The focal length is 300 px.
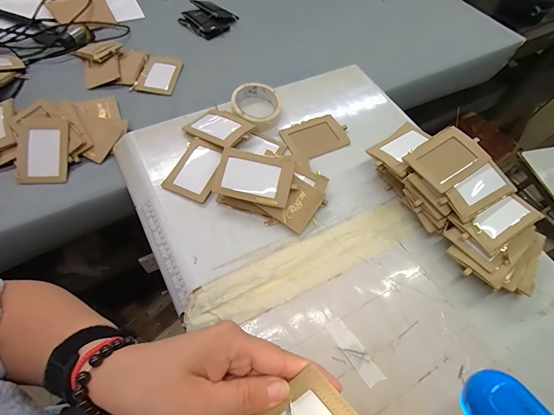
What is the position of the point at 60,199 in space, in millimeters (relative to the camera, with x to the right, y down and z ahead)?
(-352, -12, 489)

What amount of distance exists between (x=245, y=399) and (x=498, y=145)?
1241 millimetres

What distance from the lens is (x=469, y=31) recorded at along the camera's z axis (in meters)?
0.863

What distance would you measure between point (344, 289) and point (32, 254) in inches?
20.37

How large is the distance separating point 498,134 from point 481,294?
0.891 m

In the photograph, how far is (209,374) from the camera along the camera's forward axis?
0.183 meters

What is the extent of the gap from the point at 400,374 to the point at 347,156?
337mm

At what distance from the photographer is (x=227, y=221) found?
44.9 cm

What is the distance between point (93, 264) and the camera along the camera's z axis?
2.320ft

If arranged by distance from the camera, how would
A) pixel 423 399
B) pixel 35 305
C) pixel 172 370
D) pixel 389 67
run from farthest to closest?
pixel 389 67 > pixel 423 399 > pixel 35 305 > pixel 172 370

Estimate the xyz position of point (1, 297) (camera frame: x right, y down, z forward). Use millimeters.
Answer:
(-260, 86, 281)

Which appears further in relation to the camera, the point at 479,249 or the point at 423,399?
the point at 479,249

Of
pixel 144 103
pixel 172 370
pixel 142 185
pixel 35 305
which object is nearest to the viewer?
pixel 172 370

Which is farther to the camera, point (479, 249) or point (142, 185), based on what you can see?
point (142, 185)

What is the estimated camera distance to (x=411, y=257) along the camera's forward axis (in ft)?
1.455

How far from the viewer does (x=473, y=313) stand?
0.408 m

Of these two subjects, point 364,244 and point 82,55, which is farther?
point 82,55

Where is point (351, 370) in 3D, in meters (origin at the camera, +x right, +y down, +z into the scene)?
(0.090, 0.198, 0.358)

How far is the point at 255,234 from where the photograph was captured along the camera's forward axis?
0.439 metres

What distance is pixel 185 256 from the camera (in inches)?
16.32

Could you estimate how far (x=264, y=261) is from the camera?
0.420m

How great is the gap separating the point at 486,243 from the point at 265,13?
74.9 cm

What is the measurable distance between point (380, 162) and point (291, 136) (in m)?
0.160
